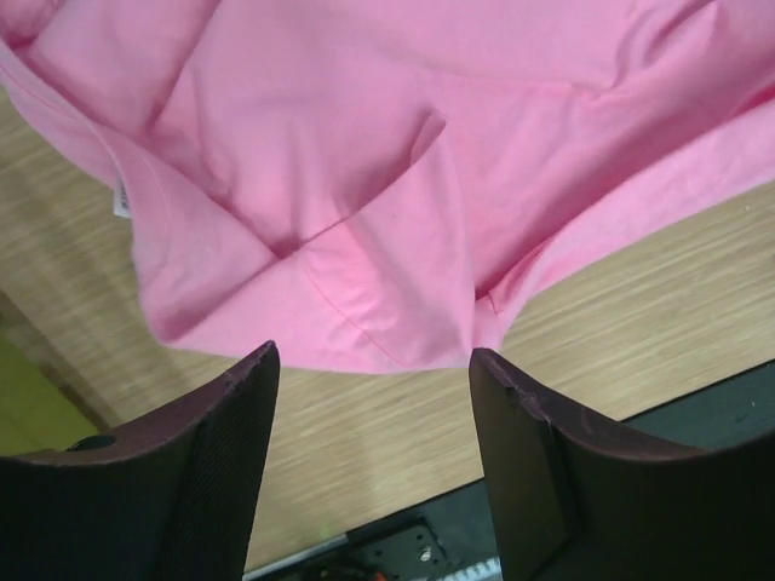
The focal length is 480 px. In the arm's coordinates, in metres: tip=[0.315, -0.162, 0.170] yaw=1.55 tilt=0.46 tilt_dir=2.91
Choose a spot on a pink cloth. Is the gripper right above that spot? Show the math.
Pink cloth: pixel (359, 178)
Where the gripper would land: (353, 221)
Offset right in the picture ≈ 0.005 m
Offset up in the picture ≈ 0.023 m
Picture right, in the arm's axes = (cos(yaw), sin(yaw)) = (cos(1.55), sin(1.55)) = (0.021, 1.000)
Picture up, in the arm's axes = (-sin(yaw), cos(yaw)) = (-1.000, 0.021)
Move = offset right × picture right + offset up × picture up = 0.005 × (0.021, 1.000) + 0.023 × (-1.000, 0.021) = (-0.023, 0.005) m
Goal = tip + move = (0.315, -0.162) + (-0.023, 0.005) = (0.292, -0.157) m
Length of the move = √((-0.023)² + 0.005²) = 0.024 m
Lined up (within 0.02 m)? 0.024 ≥ 0.02, so no
